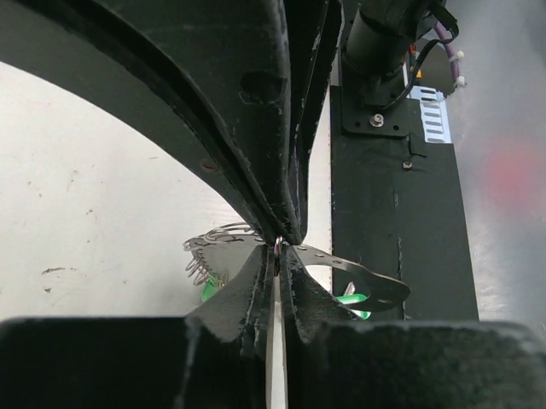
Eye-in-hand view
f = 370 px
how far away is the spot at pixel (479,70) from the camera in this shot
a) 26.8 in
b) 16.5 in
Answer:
b) 16.5 in
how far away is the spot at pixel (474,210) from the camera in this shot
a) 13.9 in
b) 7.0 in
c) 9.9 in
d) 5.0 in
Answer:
a) 13.9 in
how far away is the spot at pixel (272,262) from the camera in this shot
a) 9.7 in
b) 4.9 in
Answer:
b) 4.9 in
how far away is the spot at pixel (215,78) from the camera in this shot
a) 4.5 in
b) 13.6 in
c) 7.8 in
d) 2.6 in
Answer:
d) 2.6 in
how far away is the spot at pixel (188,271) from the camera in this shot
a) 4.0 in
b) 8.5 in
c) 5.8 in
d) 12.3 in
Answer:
d) 12.3 in
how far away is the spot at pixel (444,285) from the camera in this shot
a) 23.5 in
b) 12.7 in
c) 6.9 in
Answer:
b) 12.7 in
